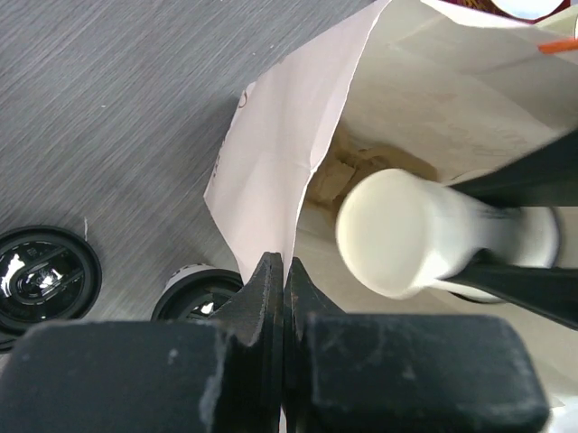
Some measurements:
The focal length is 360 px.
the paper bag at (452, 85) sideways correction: right: 9.6 cm
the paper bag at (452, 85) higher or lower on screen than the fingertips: higher
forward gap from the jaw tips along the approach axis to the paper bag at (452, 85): 10.3 cm
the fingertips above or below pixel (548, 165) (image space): below
